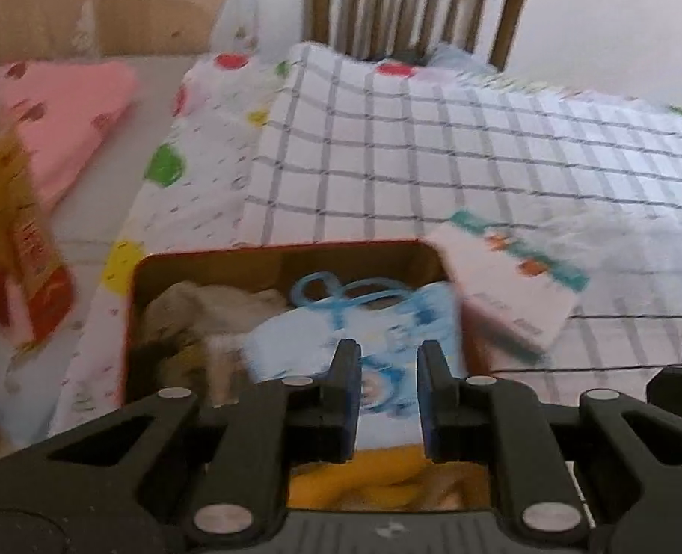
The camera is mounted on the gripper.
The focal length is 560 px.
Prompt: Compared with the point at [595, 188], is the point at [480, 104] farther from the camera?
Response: yes

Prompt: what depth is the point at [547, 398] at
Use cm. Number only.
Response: 32.9

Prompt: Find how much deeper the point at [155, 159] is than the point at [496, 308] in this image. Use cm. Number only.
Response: 11.0

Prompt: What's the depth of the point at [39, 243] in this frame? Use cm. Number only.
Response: 29.9

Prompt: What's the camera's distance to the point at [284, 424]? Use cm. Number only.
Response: 9.3

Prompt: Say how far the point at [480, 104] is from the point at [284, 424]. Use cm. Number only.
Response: 54.2

